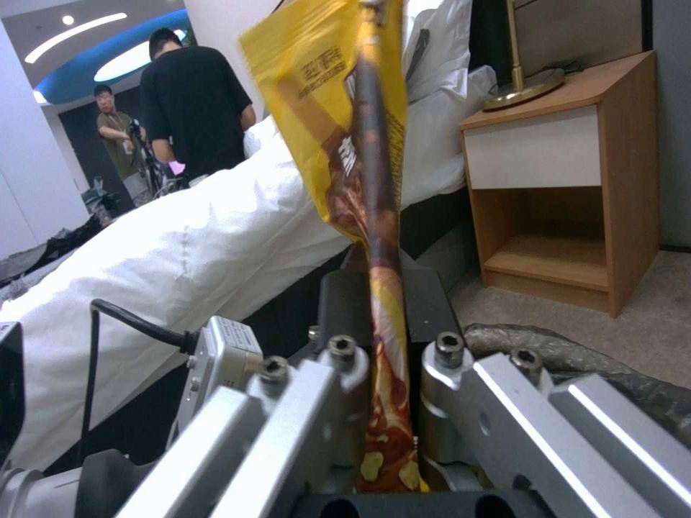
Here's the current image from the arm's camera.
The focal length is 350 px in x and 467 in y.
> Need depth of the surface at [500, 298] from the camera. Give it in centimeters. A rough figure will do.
110 cm
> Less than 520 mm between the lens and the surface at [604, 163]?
no
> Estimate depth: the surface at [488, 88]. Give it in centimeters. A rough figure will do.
111 cm
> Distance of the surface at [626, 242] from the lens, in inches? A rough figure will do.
34 in
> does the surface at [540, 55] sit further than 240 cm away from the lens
no
